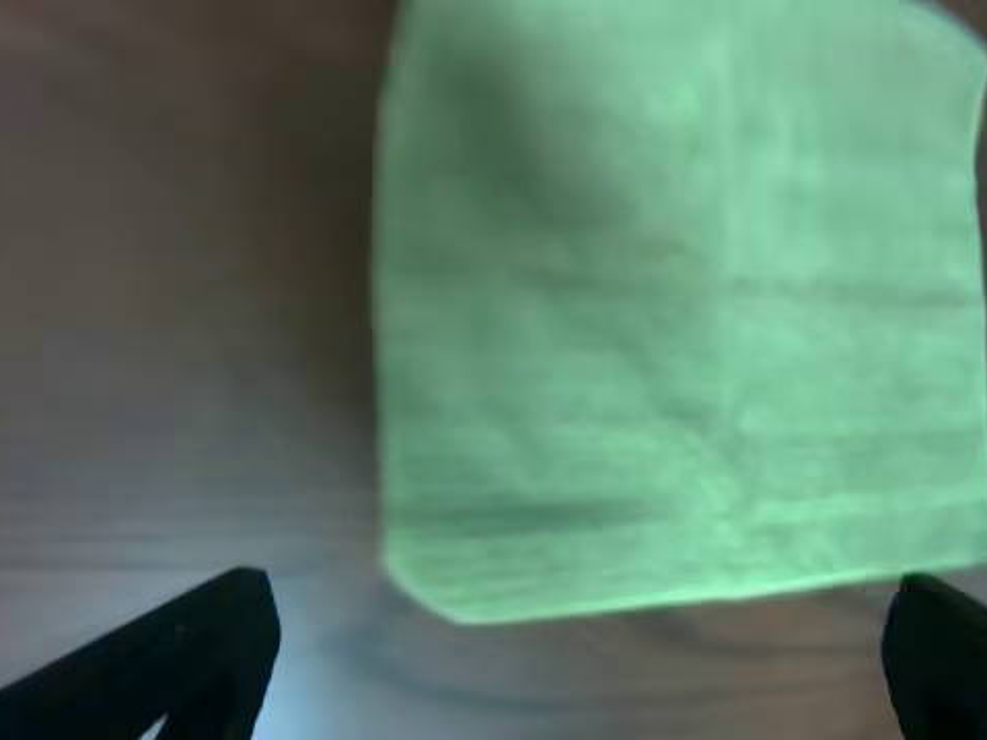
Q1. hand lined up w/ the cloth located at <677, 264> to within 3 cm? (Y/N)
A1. N

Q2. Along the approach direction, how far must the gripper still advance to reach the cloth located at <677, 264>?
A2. 21.6 cm

